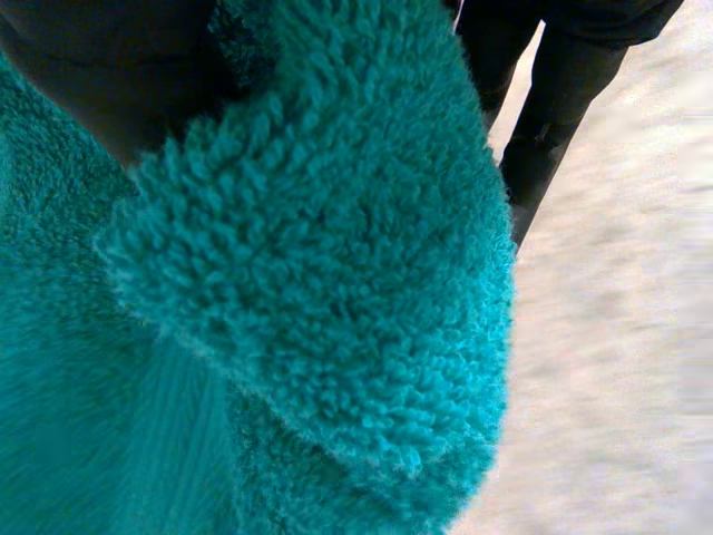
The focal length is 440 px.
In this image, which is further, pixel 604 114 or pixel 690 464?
pixel 604 114

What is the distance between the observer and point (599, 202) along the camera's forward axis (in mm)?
540

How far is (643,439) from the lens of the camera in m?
0.46

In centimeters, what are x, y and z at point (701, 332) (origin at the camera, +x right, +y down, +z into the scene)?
(38.0, 7.5, 47.3)

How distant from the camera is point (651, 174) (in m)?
0.53

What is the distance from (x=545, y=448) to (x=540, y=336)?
0.12 meters

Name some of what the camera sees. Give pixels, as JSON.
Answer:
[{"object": "fluffy towel", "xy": [289, 290]}]

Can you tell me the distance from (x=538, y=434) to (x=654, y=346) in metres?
0.16

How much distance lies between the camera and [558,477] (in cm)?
47.2

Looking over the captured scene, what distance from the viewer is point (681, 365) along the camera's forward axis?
470mm

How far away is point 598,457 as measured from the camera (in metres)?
0.47

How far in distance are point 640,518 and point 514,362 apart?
191mm

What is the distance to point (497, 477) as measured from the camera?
48.7cm

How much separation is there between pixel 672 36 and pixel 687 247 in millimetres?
295

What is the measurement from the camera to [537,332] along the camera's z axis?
0.52 metres

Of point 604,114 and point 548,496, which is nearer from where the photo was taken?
point 548,496

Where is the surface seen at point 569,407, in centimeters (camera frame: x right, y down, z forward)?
(24.3, 16.0, 48.7)
